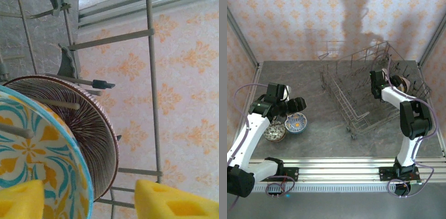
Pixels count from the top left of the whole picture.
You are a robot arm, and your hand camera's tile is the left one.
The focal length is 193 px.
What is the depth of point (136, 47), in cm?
39.6
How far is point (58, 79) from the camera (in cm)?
13.3
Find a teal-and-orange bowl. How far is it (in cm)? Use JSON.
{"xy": [3, 147], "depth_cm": 15.8}
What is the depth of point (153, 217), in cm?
6.9
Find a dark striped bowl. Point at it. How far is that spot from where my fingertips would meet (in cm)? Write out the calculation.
Where the fingertips would meet: pixel (89, 188), depth ≈ 9.3 cm
Dark striped bowl: pixel (89, 130), depth ≈ 14.5 cm
Forward = object depth − fingertip depth = 14.5 − 9.3 = 5.2 cm
Right of the fingertips ≈ 0.0 cm
Down from the fingertips ≈ -2.5 cm
Total distance = √(forward² + right² + down²) = √(5.2² + 0.0² + (-2.5)²) = 5.8 cm
